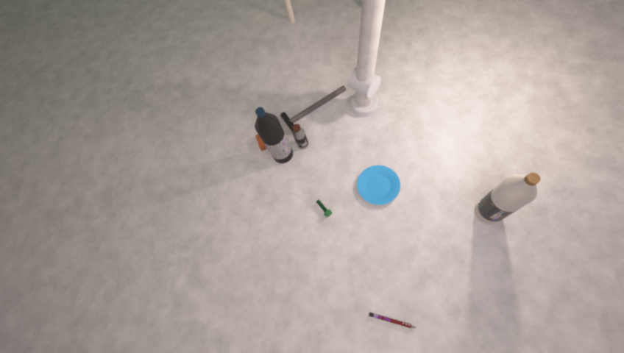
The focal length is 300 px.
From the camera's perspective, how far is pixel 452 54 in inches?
52.03

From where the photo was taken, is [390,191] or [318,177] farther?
[318,177]

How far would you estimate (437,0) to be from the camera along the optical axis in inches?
57.39

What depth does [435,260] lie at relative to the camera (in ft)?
3.30

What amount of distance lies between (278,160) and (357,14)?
0.88 metres

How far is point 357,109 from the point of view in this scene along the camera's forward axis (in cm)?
124.8

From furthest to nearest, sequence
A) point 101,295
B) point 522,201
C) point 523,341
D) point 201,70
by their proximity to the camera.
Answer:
1. point 201,70
2. point 101,295
3. point 523,341
4. point 522,201

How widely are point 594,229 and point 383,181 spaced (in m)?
0.68

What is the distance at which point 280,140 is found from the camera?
3.601 feet

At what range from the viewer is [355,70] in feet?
3.70

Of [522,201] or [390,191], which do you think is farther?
[390,191]

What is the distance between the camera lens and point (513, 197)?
2.661 feet

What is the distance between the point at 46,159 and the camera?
1.46m

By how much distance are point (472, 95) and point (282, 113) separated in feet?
2.60

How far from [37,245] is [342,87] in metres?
1.48

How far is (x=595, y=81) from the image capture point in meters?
1.16

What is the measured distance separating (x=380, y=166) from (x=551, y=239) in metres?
0.60

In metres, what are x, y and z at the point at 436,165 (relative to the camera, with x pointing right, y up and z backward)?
(0.472, 0.040, -1.135)

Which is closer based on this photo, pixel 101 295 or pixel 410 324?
pixel 410 324

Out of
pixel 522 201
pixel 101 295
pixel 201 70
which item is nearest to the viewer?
pixel 522 201

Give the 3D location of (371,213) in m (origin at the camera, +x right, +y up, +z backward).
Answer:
(0.221, -0.137, -1.103)

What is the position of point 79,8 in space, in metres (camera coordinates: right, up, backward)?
(-1.488, 1.078, -1.920)

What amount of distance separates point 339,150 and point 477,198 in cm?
53.4
